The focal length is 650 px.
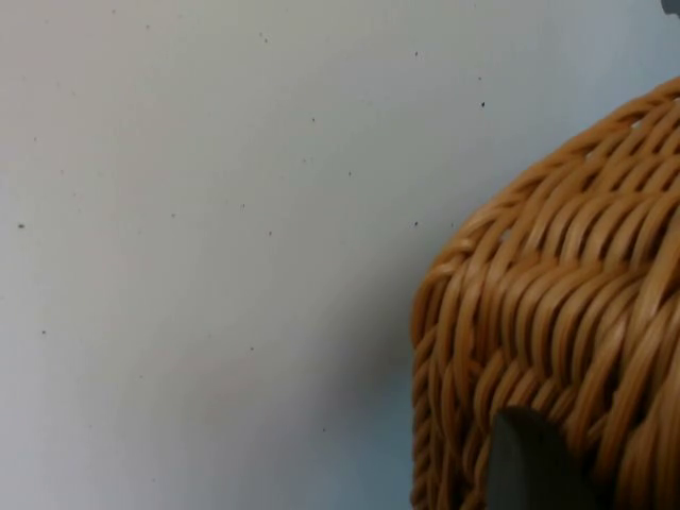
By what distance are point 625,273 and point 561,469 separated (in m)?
0.042

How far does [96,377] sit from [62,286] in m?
0.028

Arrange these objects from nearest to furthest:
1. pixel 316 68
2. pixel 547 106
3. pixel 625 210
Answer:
pixel 625 210
pixel 316 68
pixel 547 106

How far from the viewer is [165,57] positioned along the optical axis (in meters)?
0.175

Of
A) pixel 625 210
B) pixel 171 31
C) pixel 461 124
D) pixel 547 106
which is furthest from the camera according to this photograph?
pixel 547 106

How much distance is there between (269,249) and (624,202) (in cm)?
12.0

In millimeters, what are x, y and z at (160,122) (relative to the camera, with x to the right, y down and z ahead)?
(-50, -39, 178)

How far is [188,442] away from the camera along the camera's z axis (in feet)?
0.682

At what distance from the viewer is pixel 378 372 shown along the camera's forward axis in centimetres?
28.8

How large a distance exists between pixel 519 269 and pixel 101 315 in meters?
0.109

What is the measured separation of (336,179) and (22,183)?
11.0cm

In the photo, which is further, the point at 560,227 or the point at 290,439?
the point at 290,439

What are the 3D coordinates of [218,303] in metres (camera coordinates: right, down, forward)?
(-0.040, 0.012, 0.206)

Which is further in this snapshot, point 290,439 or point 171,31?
point 290,439

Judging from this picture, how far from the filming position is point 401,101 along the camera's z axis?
10.10 inches

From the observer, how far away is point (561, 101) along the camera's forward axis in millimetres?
372

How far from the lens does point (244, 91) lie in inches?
7.76

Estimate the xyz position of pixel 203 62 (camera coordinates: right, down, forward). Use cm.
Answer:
(-4.0, -5.8, 18.5)

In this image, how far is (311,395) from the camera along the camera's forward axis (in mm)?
252

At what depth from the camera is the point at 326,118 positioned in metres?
0.225

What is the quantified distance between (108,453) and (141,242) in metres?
0.061

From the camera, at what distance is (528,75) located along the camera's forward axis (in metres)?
0.334
